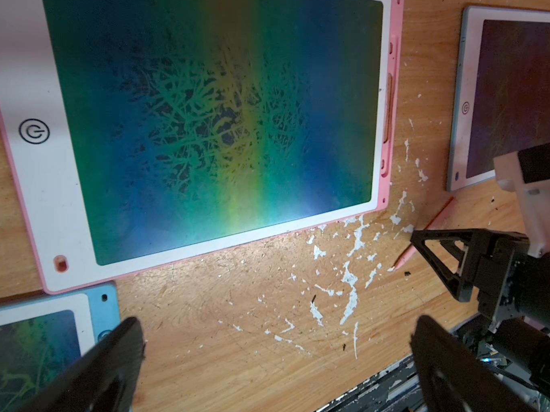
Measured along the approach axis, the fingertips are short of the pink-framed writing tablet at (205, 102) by 0.123 m.
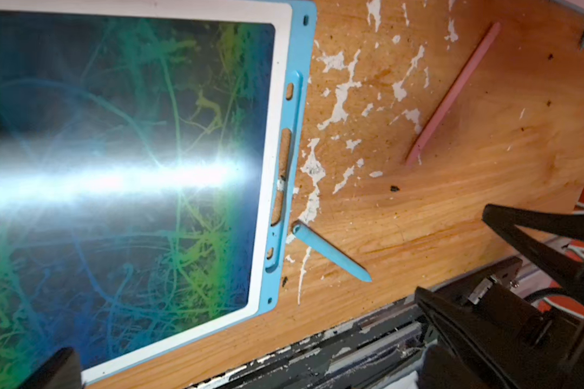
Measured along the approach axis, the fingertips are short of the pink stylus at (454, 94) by 0.204 m.
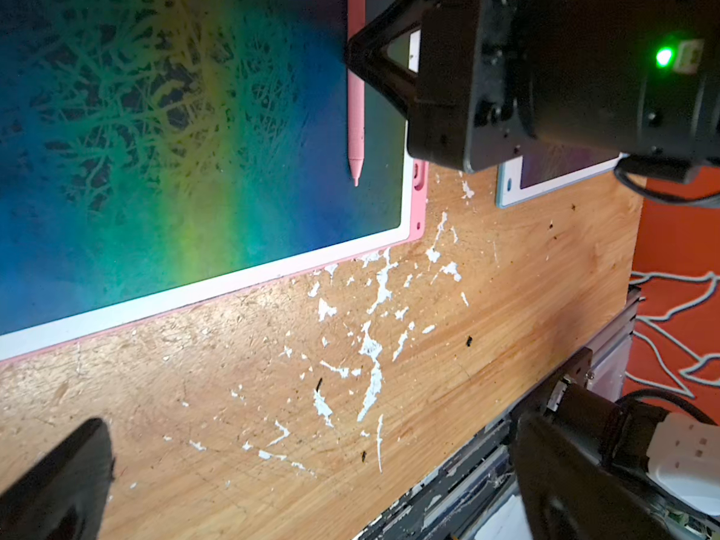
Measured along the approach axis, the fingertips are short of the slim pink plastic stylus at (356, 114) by 0.164 m.
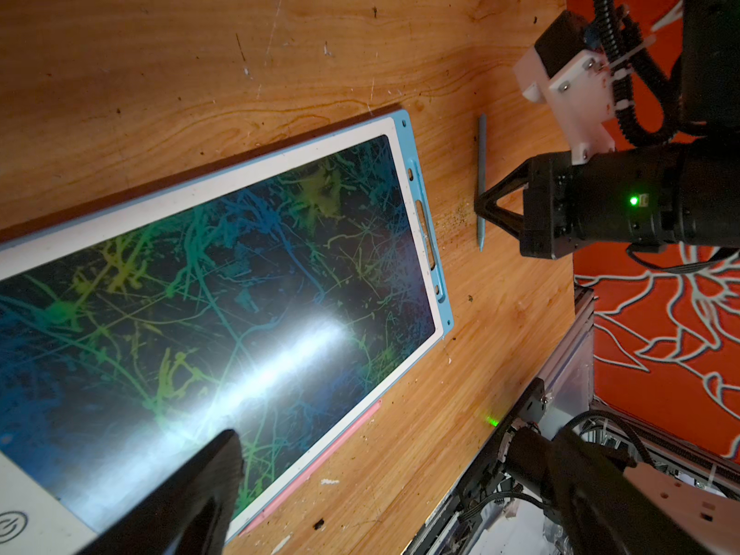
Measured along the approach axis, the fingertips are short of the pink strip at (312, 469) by 0.078 m.
